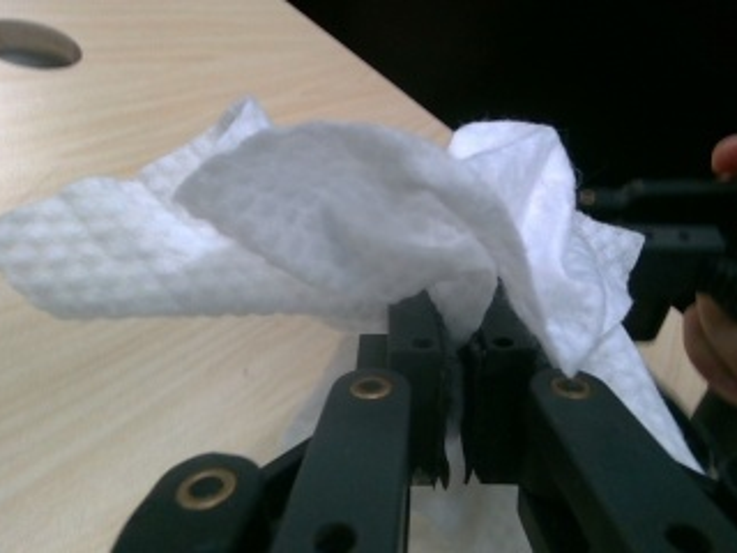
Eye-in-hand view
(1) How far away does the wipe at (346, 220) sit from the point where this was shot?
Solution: 8.9 cm
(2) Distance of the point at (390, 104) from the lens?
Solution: 41.8 cm
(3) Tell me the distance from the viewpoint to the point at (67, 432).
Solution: 17.0 cm
